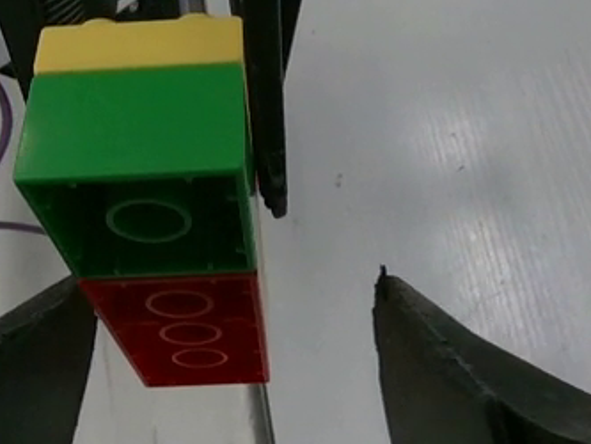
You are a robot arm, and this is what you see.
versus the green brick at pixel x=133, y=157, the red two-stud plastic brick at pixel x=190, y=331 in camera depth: farther
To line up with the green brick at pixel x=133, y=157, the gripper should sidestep left.
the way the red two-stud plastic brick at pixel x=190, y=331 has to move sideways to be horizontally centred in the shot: right.
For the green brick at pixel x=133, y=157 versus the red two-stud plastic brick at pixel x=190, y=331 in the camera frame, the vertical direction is up.
